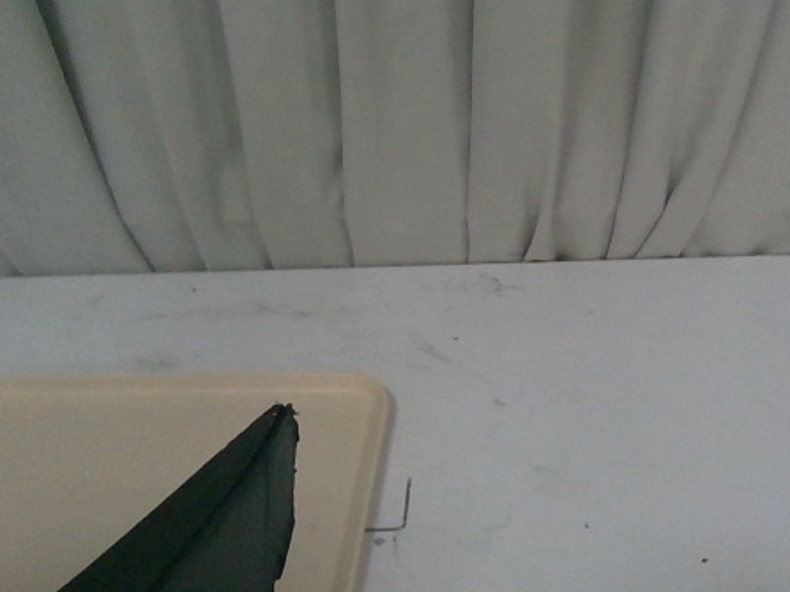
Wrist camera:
<question>How much left-right adjustment before the fingers are lined up with the plate near (92, 497)? A rough figure will do. Tell me briefly.</question>
<answer>About 25 cm to the left.</answer>
<question>How far away does the plate near (92, 497) sit from the point where this was shot? A rough figure will do. Tell me briefly.</question>
<answer>41 cm.</answer>
<question>in my own camera frame should I move up or down so I'm pointing straight at the plate near (92, 497)
Answer in a sentence.</question>
<answer>Go down to aim at the plate near (92, 497).</answer>
